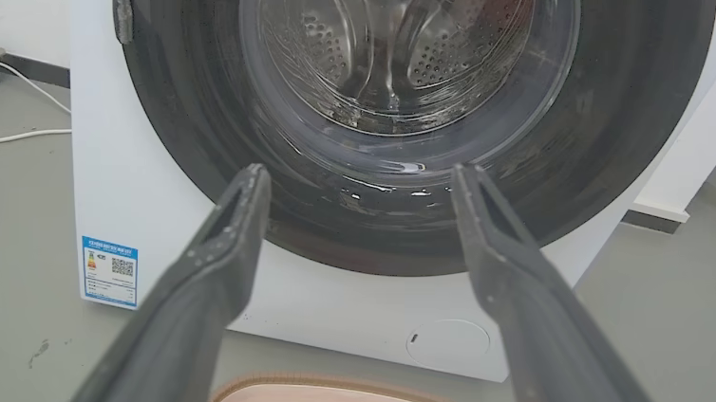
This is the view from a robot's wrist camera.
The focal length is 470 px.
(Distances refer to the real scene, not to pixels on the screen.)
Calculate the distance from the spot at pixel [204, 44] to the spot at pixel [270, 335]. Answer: ~413 mm
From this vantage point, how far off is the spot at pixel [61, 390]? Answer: ~575 mm
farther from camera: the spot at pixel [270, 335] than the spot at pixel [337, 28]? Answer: Yes
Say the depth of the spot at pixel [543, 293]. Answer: ~69 mm
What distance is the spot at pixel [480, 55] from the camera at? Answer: ~459 mm
